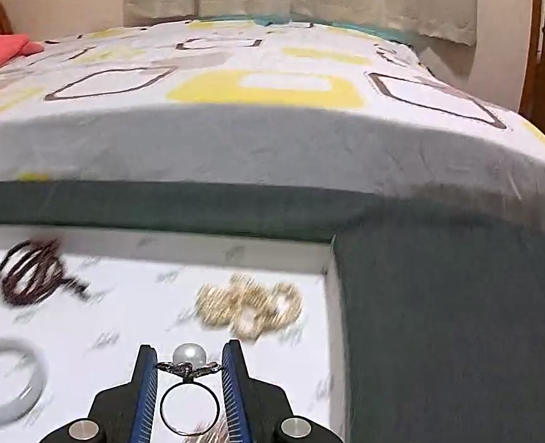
depth check: the spot at pixel (x=222, y=25) vs the spot at pixel (x=297, y=185), which is farther
Use a full sentence. -> Between the spot at pixel (x=222, y=25) and the spot at pixel (x=297, y=185), the greater distance from the camera belongs to the spot at pixel (x=222, y=25).
Give me the direct distance from the spot at pixel (x=402, y=269) to the spot at pixel (x=69, y=331). Use a full sentence. -> Going straight from the spot at pixel (x=402, y=269) to the spot at pixel (x=69, y=331) covers 27.8 centimetres.
Which is the more distant of the spot at pixel (x=384, y=311) and the spot at pixel (x=402, y=269)? Use a full sentence. -> Of the spot at pixel (x=384, y=311) and the spot at pixel (x=402, y=269), the one sitting further away is the spot at pixel (x=402, y=269).
Is the spot at pixel (x=3, y=1) in front of the spot at pixel (x=134, y=93), as seen from the camera? (yes/no) -> No
How far off is the spot at pixel (x=69, y=331) from whoever took this picture? Use a full sentence. -> The spot at pixel (x=69, y=331) lies at roughly 23.3 centimetres from the camera.
The spot at pixel (x=222, y=25) to the spot at pixel (x=384, y=311), how far? Use a full sentence. -> The 3D distance between the spot at pixel (x=222, y=25) and the spot at pixel (x=384, y=311) comes to 147.9 centimetres.
